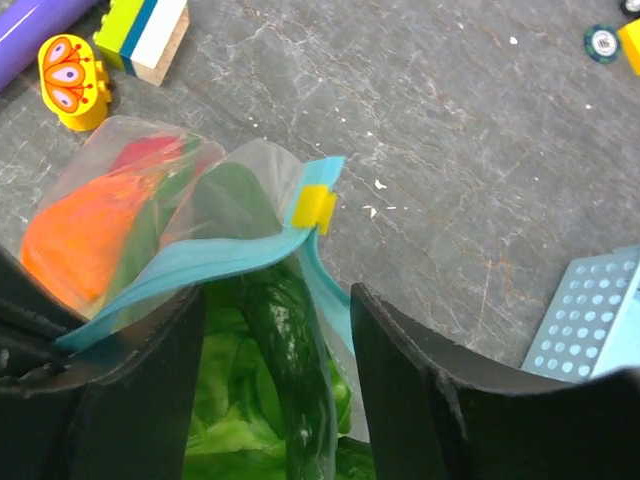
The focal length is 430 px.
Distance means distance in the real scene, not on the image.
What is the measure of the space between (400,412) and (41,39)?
0.37 metres

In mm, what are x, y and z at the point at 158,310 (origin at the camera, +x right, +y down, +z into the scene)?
(-42, 18, 109)

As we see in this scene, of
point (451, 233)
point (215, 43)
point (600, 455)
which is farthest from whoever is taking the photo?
point (451, 233)

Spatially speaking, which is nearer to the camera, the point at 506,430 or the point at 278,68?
the point at 506,430

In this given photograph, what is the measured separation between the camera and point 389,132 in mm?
391

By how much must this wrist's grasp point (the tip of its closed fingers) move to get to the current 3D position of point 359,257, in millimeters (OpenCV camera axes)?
(47, -2, 223)

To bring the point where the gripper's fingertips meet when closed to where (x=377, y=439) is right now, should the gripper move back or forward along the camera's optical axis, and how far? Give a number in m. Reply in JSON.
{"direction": "back", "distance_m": 0.039}

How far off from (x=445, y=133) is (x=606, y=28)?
0.21 meters

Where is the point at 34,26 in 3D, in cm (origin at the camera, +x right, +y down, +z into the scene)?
(-21.2, -15.9, 30.1)

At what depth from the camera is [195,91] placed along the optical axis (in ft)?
1.16

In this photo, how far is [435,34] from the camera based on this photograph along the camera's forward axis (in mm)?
413

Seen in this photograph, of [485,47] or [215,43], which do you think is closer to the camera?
[215,43]

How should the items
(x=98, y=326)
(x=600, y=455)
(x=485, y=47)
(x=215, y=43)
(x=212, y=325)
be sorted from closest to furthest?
(x=600, y=455) < (x=98, y=326) < (x=212, y=325) < (x=215, y=43) < (x=485, y=47)

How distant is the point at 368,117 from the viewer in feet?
1.27

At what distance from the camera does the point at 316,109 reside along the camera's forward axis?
0.38 m

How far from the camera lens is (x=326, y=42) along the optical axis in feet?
1.27

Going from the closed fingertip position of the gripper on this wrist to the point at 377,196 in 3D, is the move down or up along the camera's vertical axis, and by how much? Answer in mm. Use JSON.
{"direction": "up", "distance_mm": 55}

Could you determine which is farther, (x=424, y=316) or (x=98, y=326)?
(x=424, y=316)

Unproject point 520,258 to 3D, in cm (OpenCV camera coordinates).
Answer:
(18.0, 1.7, 40.7)

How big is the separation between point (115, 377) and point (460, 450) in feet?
0.18

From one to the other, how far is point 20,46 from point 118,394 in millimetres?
344

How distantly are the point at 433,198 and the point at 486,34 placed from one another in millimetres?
172

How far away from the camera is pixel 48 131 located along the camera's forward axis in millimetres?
322

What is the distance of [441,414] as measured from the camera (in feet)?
0.22

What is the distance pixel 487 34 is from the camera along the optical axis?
1.397 ft

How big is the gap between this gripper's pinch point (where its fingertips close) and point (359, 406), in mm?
243

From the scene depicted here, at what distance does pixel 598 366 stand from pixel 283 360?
10.72 inches
